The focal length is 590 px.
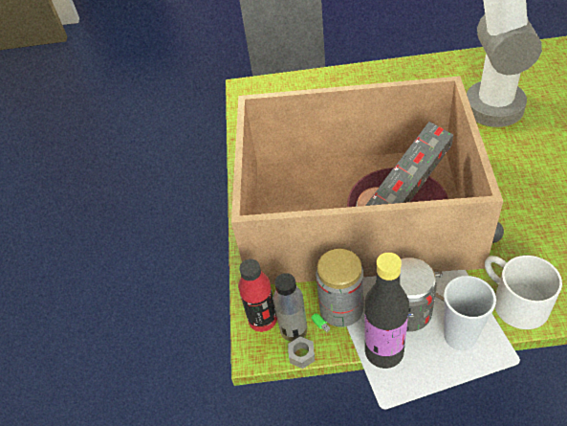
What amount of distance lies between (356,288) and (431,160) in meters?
0.266

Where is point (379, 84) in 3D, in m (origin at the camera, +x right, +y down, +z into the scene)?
(0.172, -0.230, 1.059)

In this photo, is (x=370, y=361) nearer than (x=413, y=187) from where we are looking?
Yes

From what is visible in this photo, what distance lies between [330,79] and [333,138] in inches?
10.51

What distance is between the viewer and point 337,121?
1112 mm

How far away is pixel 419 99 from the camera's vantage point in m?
1.075

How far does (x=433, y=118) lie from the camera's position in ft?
3.640

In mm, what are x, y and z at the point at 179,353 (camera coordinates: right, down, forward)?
(-346, 467, 1977)

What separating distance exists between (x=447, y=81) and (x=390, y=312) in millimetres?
478

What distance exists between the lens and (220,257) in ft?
7.287

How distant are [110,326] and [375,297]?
1.512 metres

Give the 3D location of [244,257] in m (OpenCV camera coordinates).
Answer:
(-0.063, 0.072, 0.951)

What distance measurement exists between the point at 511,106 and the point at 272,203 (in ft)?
1.715

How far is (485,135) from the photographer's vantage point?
118.9cm

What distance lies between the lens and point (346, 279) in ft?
2.795

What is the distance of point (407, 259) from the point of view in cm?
88.9

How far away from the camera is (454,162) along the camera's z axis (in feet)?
3.599

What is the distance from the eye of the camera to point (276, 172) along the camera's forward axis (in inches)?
46.33

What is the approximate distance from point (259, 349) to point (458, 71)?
0.796 m
